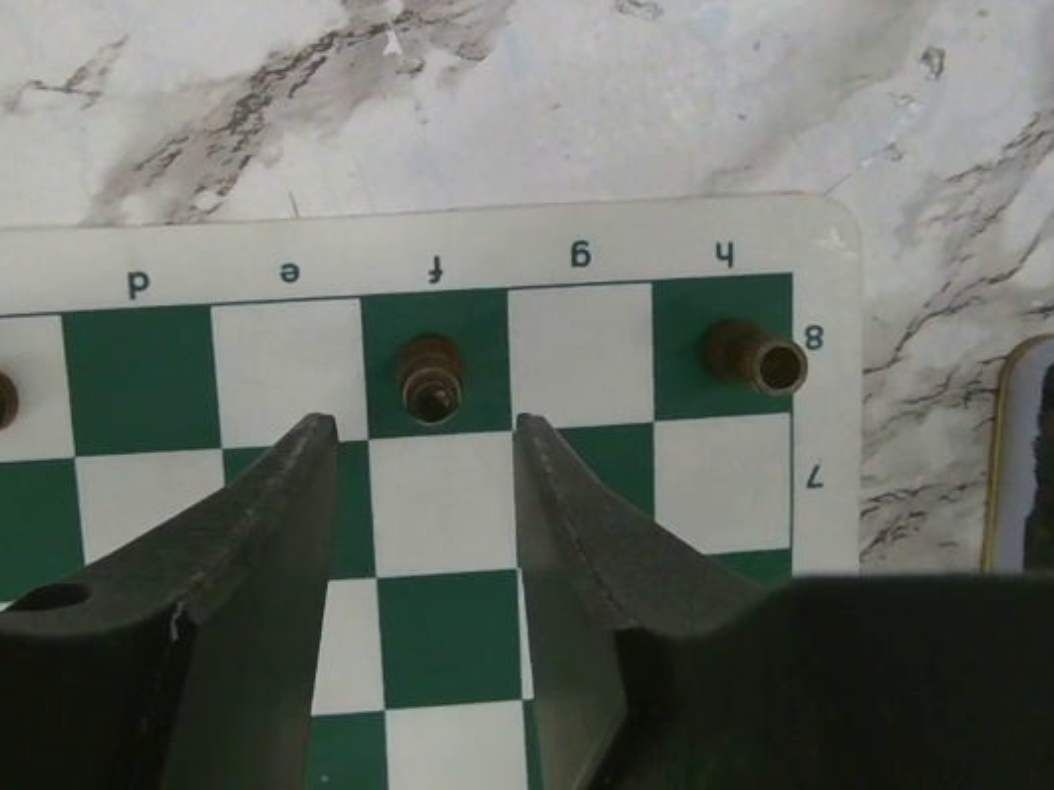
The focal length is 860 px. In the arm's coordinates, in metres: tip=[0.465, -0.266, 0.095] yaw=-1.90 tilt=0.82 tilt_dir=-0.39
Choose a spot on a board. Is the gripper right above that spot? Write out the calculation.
Board: at (175, 334)
Spot straight below the gripper: (420, 398)
Gap right in the image ≈ -0.060 m
Gap up in the image ≈ 0.013 m
Image right, in the arm's axes = (cos(yaw), sin(yaw)) = (cos(-1.90), sin(-1.90)) = (-0.323, -0.946)
Image up, in the arm's axes = (-sin(yaw), cos(yaw)) = (0.946, -0.323)
Move = gap right × image right + gap up × image up = -0.060 × (-0.323, -0.946) + 0.013 × (0.946, -0.323) = (0.032, 0.053) m
Target = tip + move = (0.465, -0.266) + (0.032, 0.053) = (0.497, -0.213) m
Distance to move = √(0.032² + 0.053²) = 0.062 m
Lined up (within 0.02 m)? 0.062 ≥ 0.02, so no
